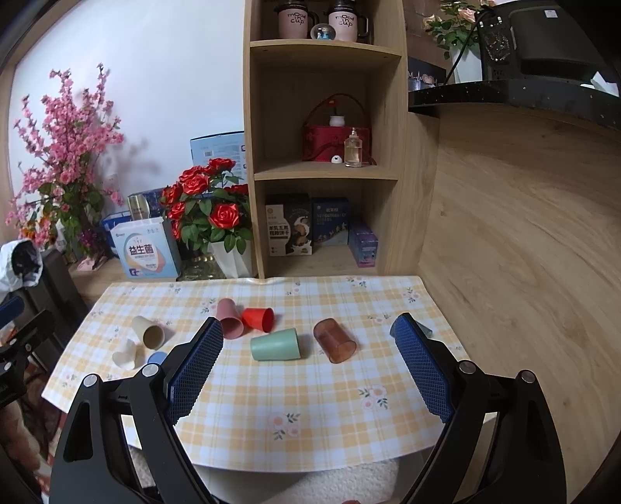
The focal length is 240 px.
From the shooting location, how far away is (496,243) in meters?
0.400

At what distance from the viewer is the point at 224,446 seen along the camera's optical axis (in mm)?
323

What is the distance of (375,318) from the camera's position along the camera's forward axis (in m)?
0.632

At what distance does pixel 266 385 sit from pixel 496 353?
0.518m

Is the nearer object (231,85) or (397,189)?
(397,189)

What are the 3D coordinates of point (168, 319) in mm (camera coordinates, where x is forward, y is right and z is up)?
(613, -411, -183)

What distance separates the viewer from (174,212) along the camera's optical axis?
0.576 m

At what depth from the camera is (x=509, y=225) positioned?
1.173ft

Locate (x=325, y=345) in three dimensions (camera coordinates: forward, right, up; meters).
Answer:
(0.504, 0.041, -0.192)

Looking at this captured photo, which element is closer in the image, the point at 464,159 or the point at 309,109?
the point at 464,159

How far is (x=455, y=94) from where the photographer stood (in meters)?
0.327

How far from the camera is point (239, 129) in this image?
0.849 metres

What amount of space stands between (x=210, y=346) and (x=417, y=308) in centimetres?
68.4

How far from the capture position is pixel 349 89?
759 mm

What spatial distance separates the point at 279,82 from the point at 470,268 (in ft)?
2.954

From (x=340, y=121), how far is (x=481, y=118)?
0.493 meters

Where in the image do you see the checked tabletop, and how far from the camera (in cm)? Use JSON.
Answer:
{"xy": [310, 419], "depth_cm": 38.8}

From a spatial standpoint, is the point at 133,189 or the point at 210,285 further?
the point at 133,189
